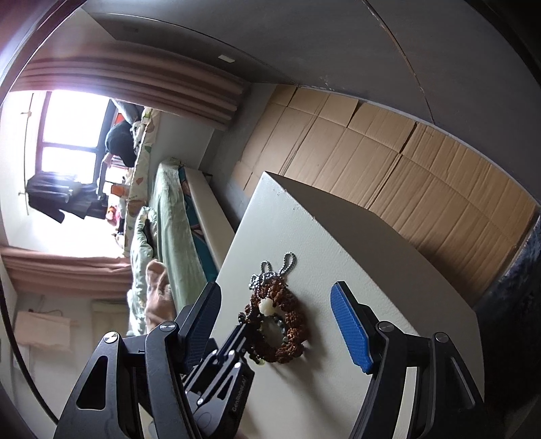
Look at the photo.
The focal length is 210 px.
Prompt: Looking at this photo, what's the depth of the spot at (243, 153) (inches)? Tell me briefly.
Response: About 49.7 inches from the camera.

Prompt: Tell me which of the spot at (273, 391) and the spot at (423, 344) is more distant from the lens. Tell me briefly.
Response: Farther: the spot at (273, 391)

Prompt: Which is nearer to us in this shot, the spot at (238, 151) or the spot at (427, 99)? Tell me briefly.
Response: The spot at (427, 99), by the look of it.

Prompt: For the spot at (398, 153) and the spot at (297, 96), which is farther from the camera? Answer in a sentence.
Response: I think the spot at (297, 96).

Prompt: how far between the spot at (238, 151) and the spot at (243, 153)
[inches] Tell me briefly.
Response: Around 2.7 inches.

